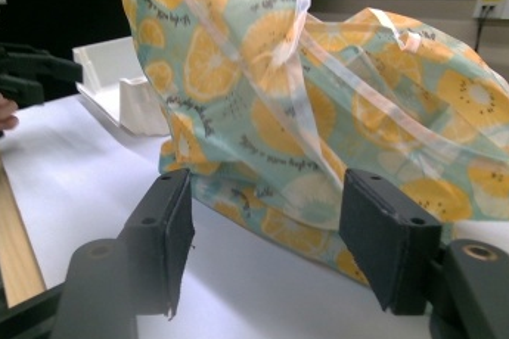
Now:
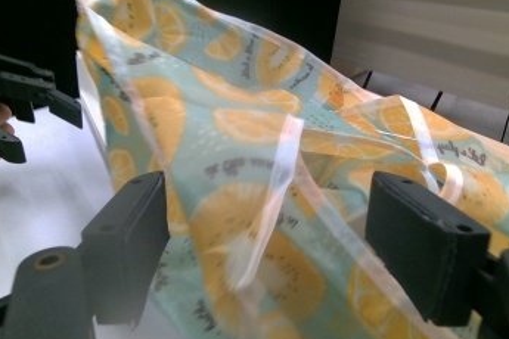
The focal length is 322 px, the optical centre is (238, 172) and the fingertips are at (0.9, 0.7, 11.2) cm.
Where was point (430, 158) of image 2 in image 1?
[398, 35]
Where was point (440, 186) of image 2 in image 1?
[404, 43]
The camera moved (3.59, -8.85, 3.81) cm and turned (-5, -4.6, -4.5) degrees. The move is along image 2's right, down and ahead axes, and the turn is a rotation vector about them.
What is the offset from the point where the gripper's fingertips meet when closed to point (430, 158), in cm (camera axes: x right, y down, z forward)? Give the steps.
Same point in image 1: (398, 35)
Lens distortion: small
Without the rotation = (398, 35) rotated by (5, 4.6, 4.5) degrees = (452, 8)
Shift in y = 8 - 158 = -150 px
Pixels from centre = 8 - 172 = -164 px
Depth = (focal length · move down - pixels from centre · move ahead) / shift = (322 · (-8.85) - (-164) · 3.81) / (-150) = (-2849.7 - (-624.84)) / (-150) = -2224.86 / (-150) = 14.8 cm
Right of the camera = (x - centre x) · depth / focal length = (430 - 238) · 14.8 / 322 = 8.8 cm
Down from the camera = (y - centre y) · depth / focal length = (158 - 172) · 14.8 / 322 = -0.6 cm
From the fingertips = (right, down, depth) - fingertips = (8.8, -0.6, 14.8) - (0.9, 0.7, 11.2) = (7.9, -1.3, 3.6) cm
Between the fingers? no
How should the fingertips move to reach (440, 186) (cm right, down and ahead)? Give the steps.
Same point in image 1: (404, 43)
Lens distortion: small
Without the rotation = (404, 43) rotated by (5, 4.6, 4.5) degrees = (458, 18)
Shift in y = 18 - 186 = -168 px
Pixels from centre = 18 - 172 = -154 px
Depth = (focal length · move down - pixels from centre · move ahead) / shift = (322 · (-8.85) - (-154) · 3.81) / (-168) = (-2849.7 - (-586.74)) / (-168) = -2262.96 / (-168) = 13.5 cm
Right of the camera = (x - centre x) · depth / focal length = (440 - 238) · 13.5 / 322 = 8.5 cm
Down from the camera = (y - centre y) · depth / focal length = (186 - 172) · 13.5 / 322 = 0.6 cm
From the fingertips = (right, down, depth) - fingertips = (8.5, 0.6, 13.5) - (0.9, 0.7, 11.2) = (7.6, -0.1, 2.3) cm
Between the fingers? no
